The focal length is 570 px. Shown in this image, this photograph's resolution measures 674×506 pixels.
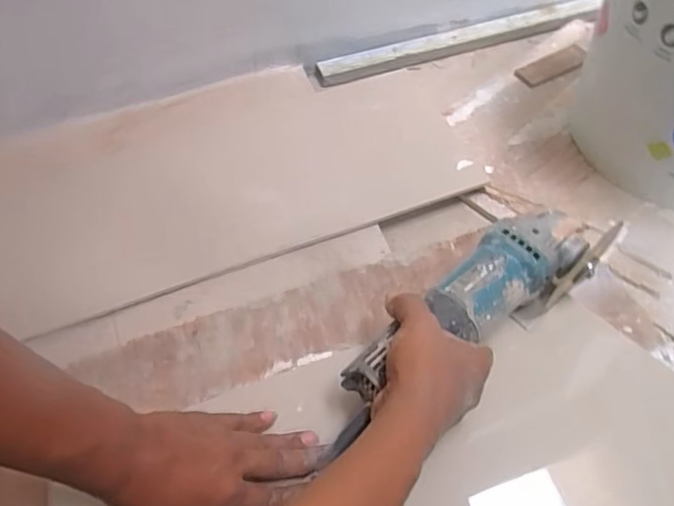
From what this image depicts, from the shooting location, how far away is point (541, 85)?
2.469 ft

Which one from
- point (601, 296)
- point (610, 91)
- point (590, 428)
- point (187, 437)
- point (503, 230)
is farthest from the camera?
point (590, 428)

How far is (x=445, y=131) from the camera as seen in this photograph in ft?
2.356

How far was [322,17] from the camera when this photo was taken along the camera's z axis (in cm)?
74.7

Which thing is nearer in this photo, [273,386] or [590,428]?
[273,386]

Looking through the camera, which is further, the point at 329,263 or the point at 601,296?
the point at 329,263

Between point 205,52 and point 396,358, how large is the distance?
20.55 inches

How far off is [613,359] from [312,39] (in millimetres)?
2021

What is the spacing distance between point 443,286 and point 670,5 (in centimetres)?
31.2

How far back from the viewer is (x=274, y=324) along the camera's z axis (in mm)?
560

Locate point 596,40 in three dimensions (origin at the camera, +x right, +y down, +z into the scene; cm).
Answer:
(32.5, -26.7, 70.8)

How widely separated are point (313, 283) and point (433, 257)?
126 mm

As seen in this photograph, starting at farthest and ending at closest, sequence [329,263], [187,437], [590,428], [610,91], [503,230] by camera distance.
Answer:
[590,428]
[610,91]
[329,263]
[503,230]
[187,437]

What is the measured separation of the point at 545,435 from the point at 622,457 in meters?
0.352

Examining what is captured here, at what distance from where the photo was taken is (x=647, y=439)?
7.368 feet

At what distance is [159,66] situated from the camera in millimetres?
730

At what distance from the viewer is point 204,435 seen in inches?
16.05

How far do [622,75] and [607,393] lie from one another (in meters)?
1.923

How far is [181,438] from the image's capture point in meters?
0.394

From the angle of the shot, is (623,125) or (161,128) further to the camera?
(161,128)

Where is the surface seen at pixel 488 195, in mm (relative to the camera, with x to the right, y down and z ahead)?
(174, -66, 654)

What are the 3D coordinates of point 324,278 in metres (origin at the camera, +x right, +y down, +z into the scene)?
(-0.013, 0.026, 0.588)

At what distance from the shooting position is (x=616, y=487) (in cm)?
247.6
